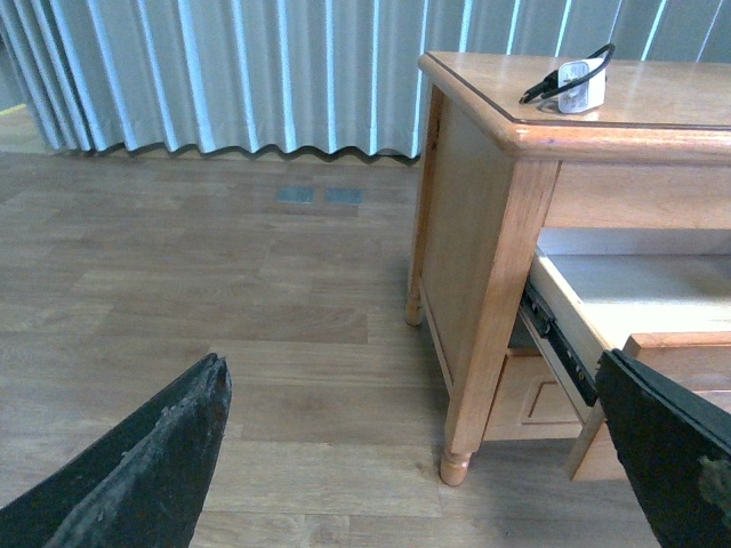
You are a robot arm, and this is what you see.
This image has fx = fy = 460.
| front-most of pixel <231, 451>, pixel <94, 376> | Pixel <231, 451> |
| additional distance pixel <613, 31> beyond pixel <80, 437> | 90.6 cm |
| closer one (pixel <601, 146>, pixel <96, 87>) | Pixel <601, 146> |
